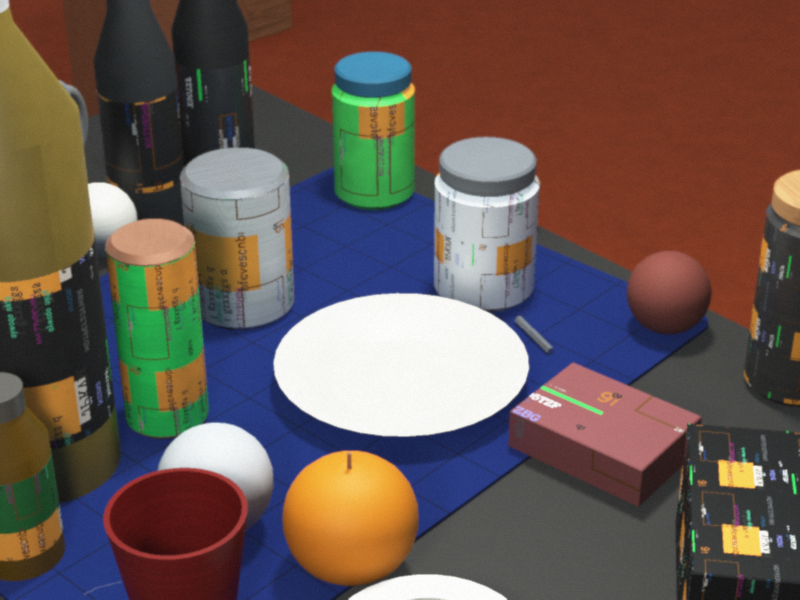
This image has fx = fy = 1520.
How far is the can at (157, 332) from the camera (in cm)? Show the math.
Actual size: about 14.0 cm
Endpoints: (147, 219), (167, 438)
Size in the image = sqrt((167 - 147)^2 + (438 - 219)^2) = 220 px
Depth = focal length * actual size / size in the image = 1520 * 14.0 / 220 = 96.7 cm
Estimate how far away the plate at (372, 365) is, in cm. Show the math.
Actual size: about 16.6 cm
Endpoints: (274, 365), (527, 365)
Size in the image = 527 - 274 = 253 px
Depth = focal length * actual size / size in the image = 1520 * 16.6 / 253 = 99.7 cm
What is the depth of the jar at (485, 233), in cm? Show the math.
Actual size: about 12.3 cm
Endpoints: (484, 310), (487, 137)
Size in the image = sqrt((487 - 484)^2 + (310 - 137)^2) = 173 px
Depth = focal length * actual size / size in the image = 1520 * 12.3 / 173 = 108.1 cm
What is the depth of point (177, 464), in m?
0.847
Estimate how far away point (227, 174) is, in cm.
103.4
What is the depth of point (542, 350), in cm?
104.8
